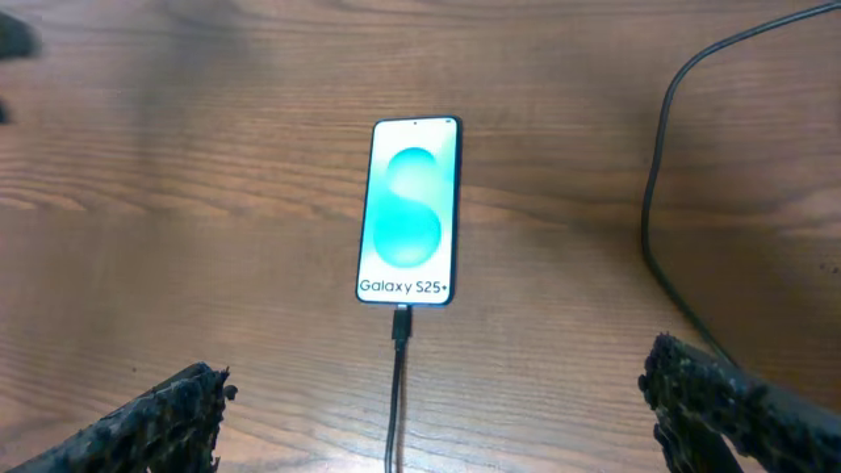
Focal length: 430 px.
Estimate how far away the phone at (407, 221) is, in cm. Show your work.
True span: about 15.7 cm
Edge pixels: (404, 302), (413, 118)
Apparent span = sqrt((413 - 404)^2 + (302 - 118)^2) = 184 px
Depth = focal length * true span / apparent span = 430 * 15.7 / 184 = 36.7 cm
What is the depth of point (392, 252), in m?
0.335
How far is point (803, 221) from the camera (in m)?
0.293
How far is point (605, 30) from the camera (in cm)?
36.8
